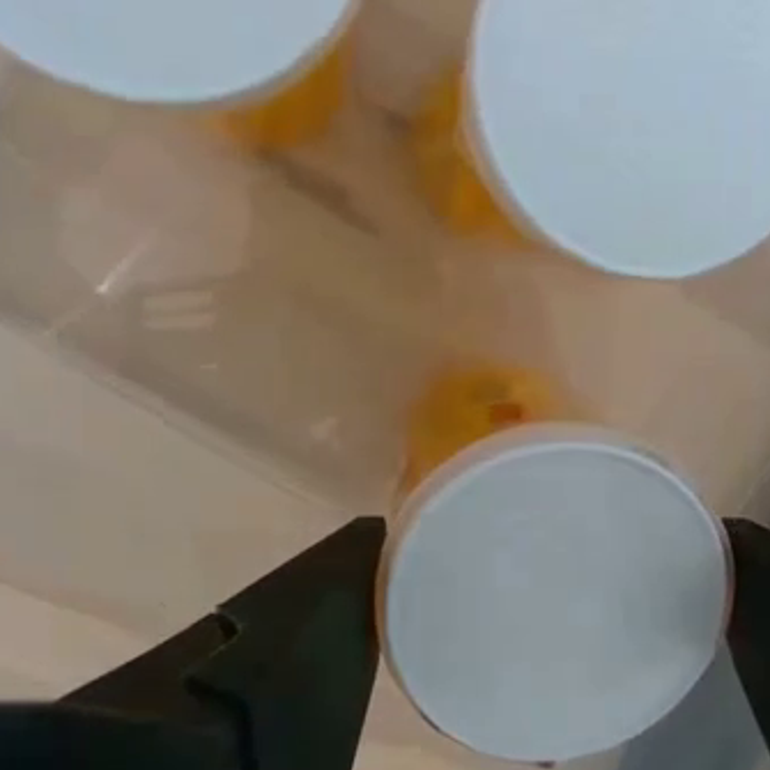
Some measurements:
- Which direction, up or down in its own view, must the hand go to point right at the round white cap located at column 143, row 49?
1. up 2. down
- 1
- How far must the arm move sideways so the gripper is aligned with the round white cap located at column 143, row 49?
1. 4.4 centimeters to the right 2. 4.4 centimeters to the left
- 2
